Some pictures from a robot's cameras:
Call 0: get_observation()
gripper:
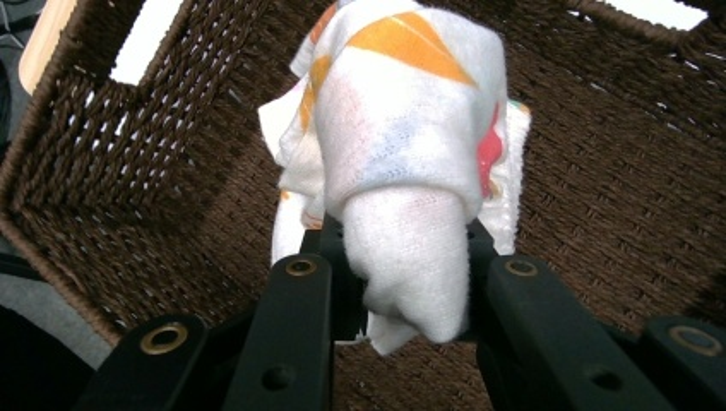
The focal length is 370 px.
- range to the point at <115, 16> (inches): 7
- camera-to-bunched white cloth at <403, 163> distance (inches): 3
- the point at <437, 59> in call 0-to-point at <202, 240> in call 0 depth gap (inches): 8
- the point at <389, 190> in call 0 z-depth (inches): 3
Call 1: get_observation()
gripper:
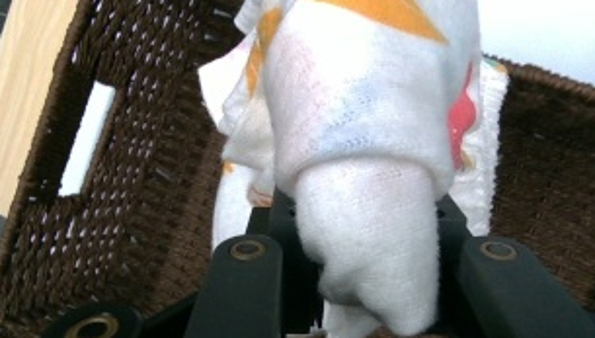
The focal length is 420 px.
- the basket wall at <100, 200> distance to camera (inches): 12
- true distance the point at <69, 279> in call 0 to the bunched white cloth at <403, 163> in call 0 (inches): 7
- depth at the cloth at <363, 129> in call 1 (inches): 3
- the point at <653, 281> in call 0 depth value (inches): 9
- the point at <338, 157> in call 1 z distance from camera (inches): 3
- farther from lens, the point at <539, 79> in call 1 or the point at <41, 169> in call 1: point at <41, 169> in call 1
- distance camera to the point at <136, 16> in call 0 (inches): 7
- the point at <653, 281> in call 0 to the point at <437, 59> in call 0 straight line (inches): 9
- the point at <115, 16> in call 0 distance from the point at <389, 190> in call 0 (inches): 7
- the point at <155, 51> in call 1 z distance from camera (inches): 12
